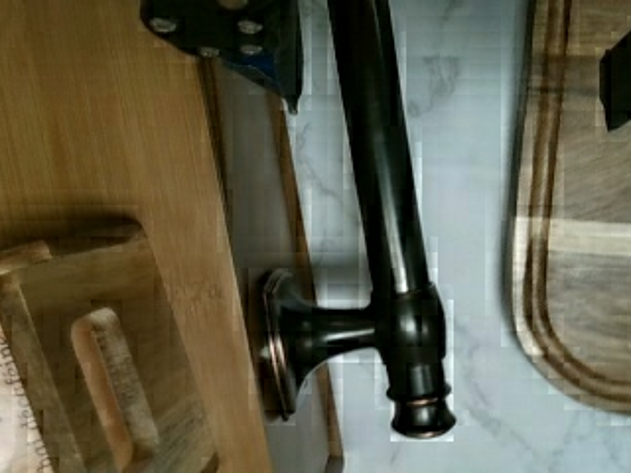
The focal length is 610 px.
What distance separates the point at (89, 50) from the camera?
Roughly 18.2 centimeters.
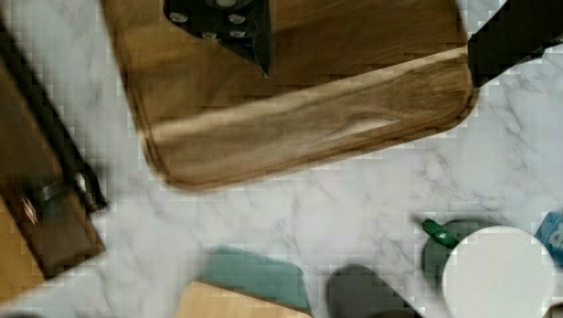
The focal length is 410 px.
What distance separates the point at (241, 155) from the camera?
Roughly 46.8 centimeters.
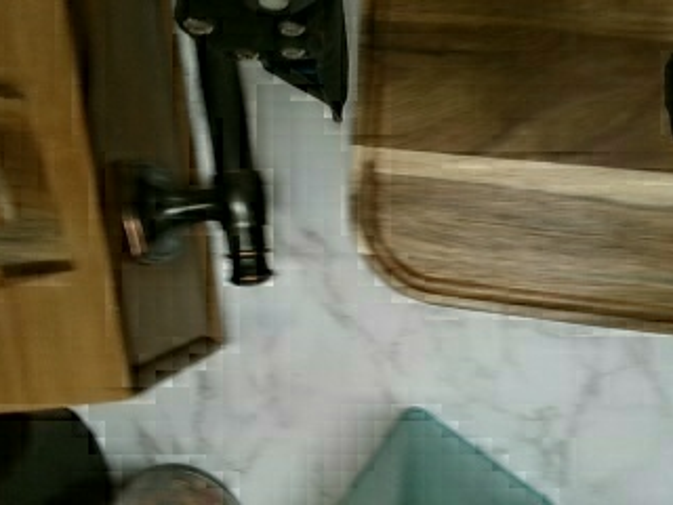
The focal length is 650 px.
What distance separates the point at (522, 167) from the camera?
Roughly 36.7 centimeters.
